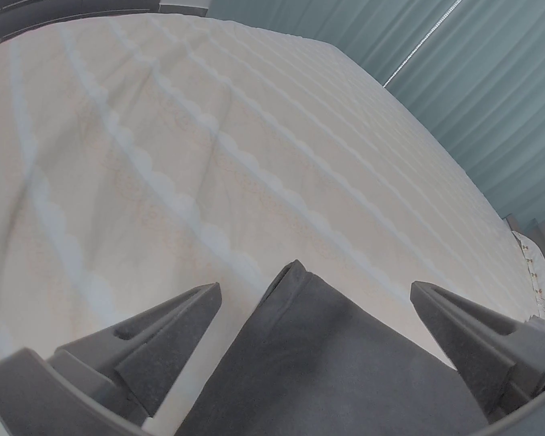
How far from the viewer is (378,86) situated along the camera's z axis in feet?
2.372

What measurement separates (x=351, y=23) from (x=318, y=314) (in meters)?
1.499

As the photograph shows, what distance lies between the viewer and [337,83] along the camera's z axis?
1.485ft

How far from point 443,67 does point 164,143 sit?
1.395 meters

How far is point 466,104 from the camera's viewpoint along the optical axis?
2.478 ft

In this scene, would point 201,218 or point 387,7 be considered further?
point 387,7

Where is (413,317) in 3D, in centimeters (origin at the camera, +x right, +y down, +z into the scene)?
(14.2, 11.1, 18.2)

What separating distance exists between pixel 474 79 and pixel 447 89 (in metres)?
0.177

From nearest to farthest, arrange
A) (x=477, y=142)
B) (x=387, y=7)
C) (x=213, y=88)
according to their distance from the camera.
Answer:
(x=213, y=88), (x=387, y=7), (x=477, y=142)

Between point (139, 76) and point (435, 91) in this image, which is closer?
point (139, 76)

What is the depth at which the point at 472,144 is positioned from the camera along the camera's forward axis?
84.9cm

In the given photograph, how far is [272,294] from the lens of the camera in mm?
142

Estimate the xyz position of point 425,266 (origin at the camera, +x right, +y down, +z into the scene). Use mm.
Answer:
(199, 73, 233)

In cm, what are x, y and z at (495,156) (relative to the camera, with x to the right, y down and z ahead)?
(135.7, -32.9, 79.4)

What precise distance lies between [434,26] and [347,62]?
25.92 inches

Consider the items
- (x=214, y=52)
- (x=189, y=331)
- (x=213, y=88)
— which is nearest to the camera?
(x=189, y=331)

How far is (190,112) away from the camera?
0.193 metres

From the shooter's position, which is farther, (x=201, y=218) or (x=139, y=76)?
(x=139, y=76)

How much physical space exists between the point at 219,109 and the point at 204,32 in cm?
24.5

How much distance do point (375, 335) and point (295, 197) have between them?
0.463 feet

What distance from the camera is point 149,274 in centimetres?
12.2

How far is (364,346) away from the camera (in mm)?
142

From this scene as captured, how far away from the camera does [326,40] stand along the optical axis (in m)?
1.022
